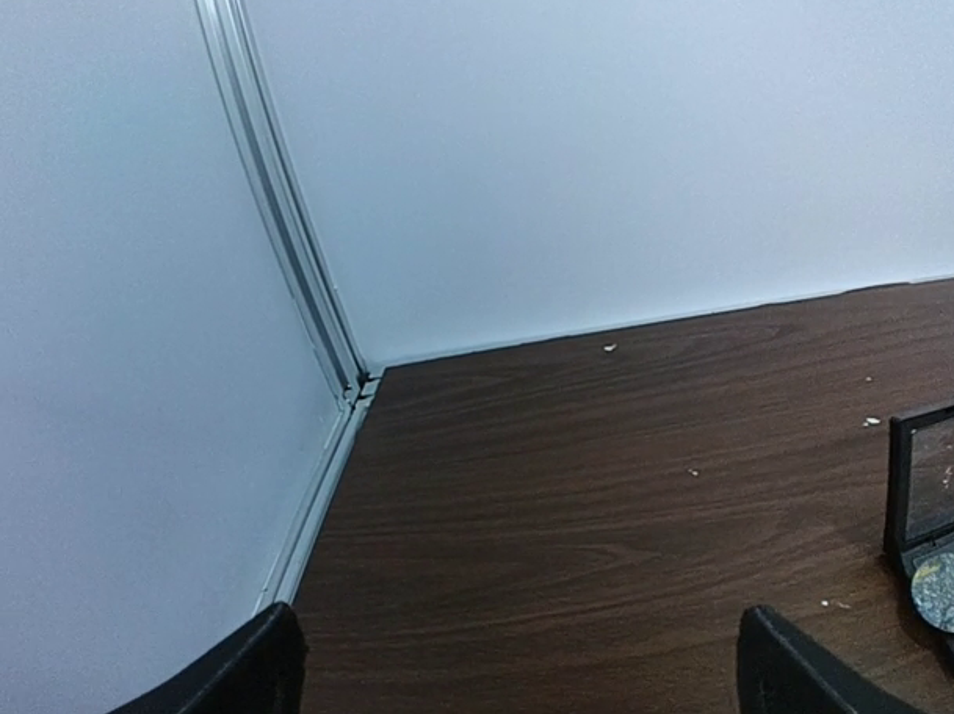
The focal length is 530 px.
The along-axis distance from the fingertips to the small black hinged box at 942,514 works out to 8.6 cm.
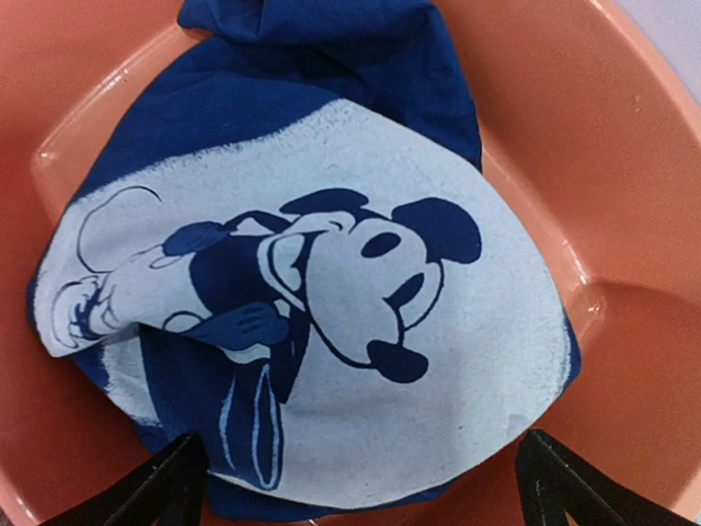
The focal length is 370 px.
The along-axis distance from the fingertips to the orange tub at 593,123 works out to 8.0 cm.
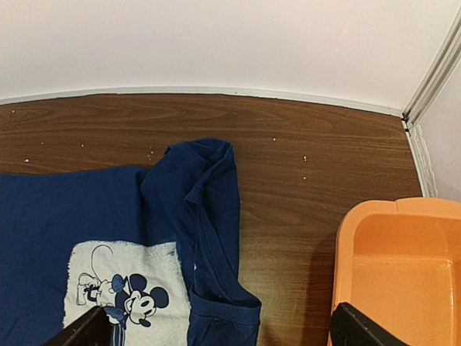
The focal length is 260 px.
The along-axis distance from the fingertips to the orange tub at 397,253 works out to 17.0 cm.
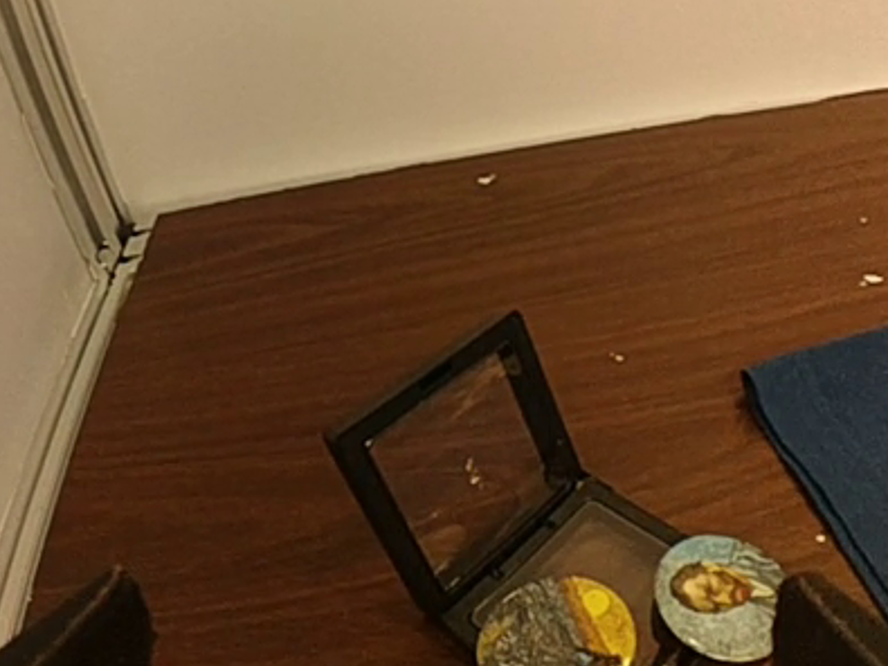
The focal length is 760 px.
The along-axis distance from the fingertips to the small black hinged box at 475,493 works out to 10.2 cm.
